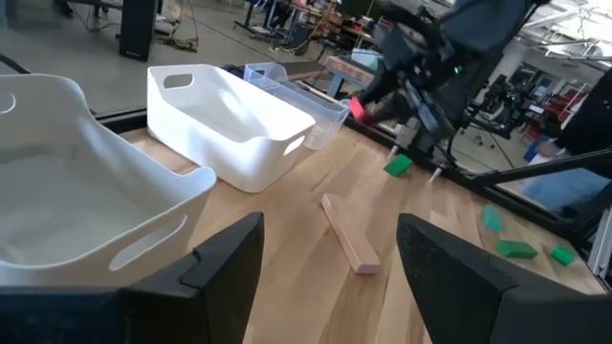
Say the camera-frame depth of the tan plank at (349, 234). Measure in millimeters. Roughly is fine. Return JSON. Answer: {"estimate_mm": 358}
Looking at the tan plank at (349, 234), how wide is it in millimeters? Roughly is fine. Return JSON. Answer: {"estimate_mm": 30}
